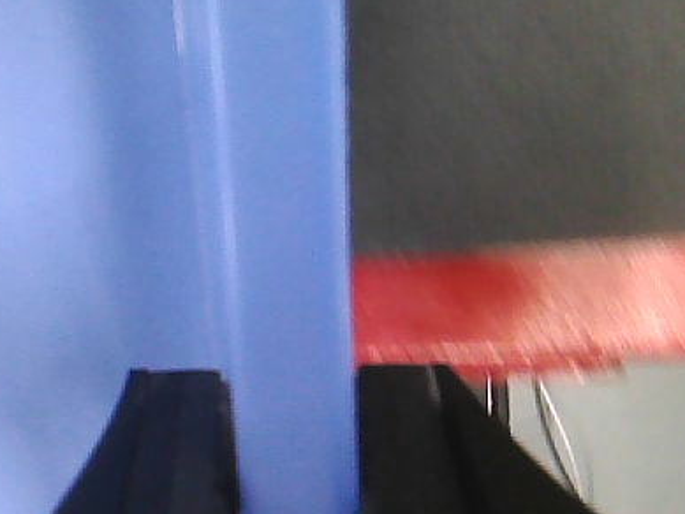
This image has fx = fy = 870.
The camera sees point x=182, y=256 at a depth of 16 centimetres.
The distance from the camera to point x=101, y=388 is 16 centimetres.
From where the picture was taken, point x=342, y=349 is about 10 centimetres away.
Point x=462, y=453 has a depth from the camera of 10 centimetres.
For point x=265, y=347 versus point x=155, y=308, the deeper object is point x=155, y=308.
